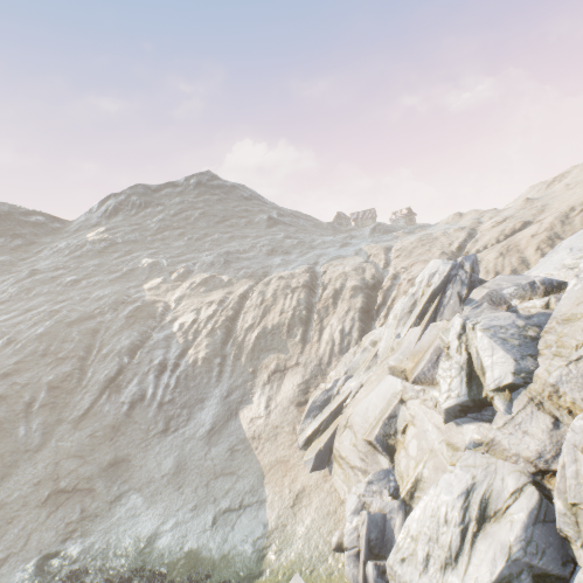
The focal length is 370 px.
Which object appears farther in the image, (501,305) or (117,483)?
(117,483)

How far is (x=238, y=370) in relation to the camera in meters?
36.6

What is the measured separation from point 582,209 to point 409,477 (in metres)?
31.7

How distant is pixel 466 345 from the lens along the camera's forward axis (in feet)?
62.8

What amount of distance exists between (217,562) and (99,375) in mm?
25156

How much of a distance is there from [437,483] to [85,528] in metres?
21.3

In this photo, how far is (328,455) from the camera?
24.8 meters

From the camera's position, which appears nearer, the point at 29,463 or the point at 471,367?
the point at 471,367

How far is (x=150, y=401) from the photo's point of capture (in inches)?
1359

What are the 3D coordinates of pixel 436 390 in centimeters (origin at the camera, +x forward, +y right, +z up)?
(1952, 719, -491)

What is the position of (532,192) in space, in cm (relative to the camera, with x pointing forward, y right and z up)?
(6405, 4027, 1683)

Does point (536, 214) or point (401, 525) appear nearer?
point (401, 525)

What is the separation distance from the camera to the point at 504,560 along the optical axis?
476 inches

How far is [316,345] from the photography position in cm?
3677

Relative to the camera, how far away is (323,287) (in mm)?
45367

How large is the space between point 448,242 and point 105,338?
43769 mm

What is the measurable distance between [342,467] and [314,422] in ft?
16.3

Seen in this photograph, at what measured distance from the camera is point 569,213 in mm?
36561

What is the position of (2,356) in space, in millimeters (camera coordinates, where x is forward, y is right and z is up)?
(42260, -33539, -7559)

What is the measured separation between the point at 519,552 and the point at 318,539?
10.4 m

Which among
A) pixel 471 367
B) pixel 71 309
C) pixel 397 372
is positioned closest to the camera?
pixel 471 367

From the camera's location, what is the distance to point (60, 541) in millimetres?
22916

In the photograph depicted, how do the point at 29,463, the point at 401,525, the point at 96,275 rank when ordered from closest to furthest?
the point at 401,525
the point at 29,463
the point at 96,275
